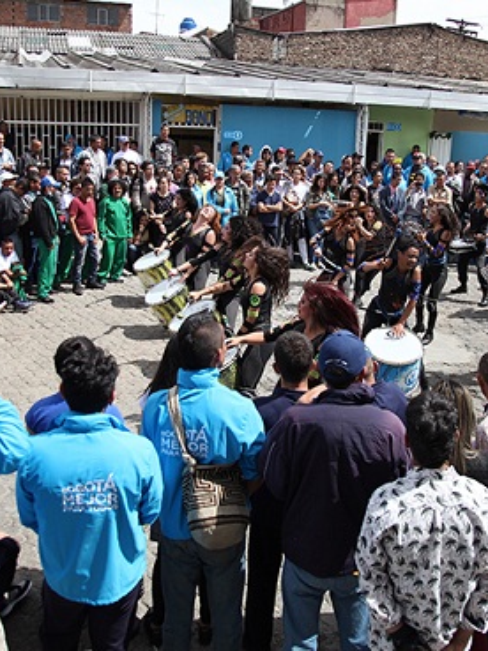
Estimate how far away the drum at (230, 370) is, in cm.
555.1
